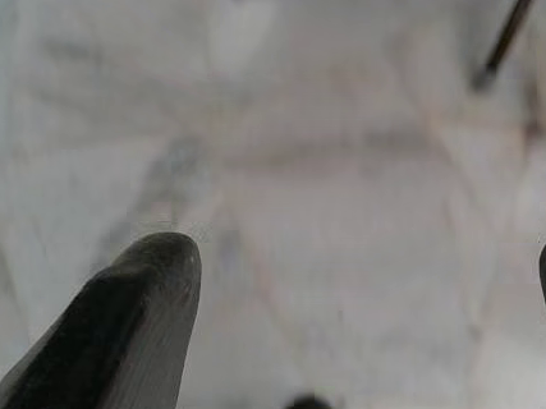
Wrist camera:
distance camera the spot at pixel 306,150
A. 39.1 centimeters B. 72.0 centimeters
B
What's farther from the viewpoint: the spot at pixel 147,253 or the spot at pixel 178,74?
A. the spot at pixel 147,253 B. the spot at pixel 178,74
B
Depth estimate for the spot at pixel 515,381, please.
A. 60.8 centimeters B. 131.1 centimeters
A
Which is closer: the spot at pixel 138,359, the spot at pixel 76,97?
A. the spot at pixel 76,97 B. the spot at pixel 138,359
B
